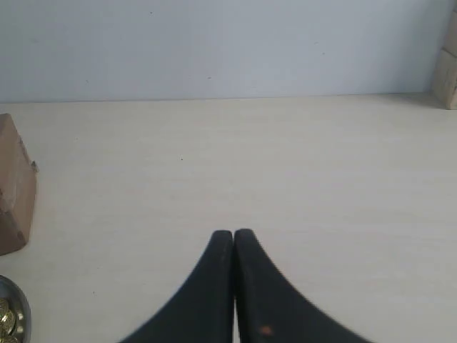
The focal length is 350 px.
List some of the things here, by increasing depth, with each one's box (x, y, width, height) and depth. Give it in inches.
- dark metal bowl: [0, 275, 31, 68], 12.2 in
- brown cardboard box: [0, 114, 36, 141], 15.8 in
- beige wooden block: [444, 12, 13, 44], 22.5 in
- beige wooden block: [432, 50, 25, 59], 23.3 in

